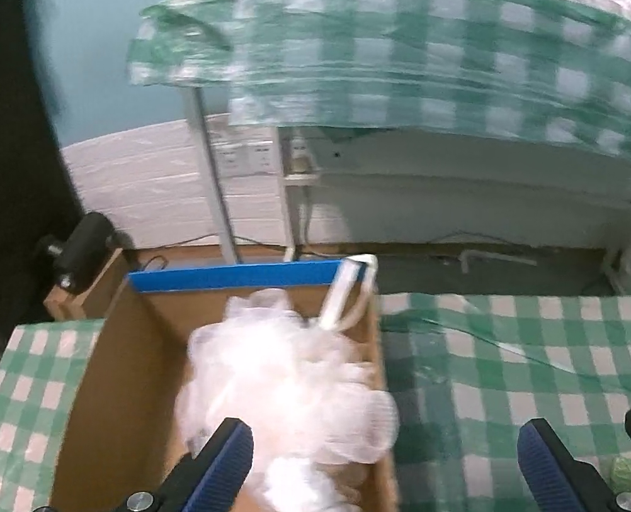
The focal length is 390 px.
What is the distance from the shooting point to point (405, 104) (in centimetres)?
36.7

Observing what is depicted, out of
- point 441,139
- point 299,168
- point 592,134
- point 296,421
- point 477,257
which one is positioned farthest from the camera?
point 477,257

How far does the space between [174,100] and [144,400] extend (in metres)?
0.728

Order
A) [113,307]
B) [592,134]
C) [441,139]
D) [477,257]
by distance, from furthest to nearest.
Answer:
1. [477,257]
2. [441,139]
3. [592,134]
4. [113,307]

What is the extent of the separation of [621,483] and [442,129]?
39.4 centimetres

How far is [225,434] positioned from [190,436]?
7.85 inches

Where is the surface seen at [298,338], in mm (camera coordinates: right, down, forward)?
(-11, 53, 250)

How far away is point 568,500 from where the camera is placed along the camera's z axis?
0.192 feet

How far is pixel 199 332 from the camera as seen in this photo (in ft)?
0.909

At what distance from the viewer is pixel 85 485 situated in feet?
0.701

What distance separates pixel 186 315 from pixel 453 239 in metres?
0.800

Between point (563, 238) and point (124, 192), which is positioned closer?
point (563, 238)

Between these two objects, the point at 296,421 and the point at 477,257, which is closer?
the point at 296,421

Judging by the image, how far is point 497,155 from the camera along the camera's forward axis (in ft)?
2.596

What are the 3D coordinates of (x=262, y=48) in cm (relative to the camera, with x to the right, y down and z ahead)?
(-6.2, -21.7, 36.1)

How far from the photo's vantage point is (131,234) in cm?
109.6

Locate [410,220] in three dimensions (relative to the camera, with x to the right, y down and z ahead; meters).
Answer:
(0.237, -0.093, 0.961)

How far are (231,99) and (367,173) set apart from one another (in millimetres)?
547

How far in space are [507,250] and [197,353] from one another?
934 mm

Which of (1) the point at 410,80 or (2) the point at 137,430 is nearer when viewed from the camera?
(2) the point at 137,430

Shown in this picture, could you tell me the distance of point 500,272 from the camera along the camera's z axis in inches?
37.06

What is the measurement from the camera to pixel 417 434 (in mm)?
287

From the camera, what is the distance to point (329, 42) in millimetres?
350
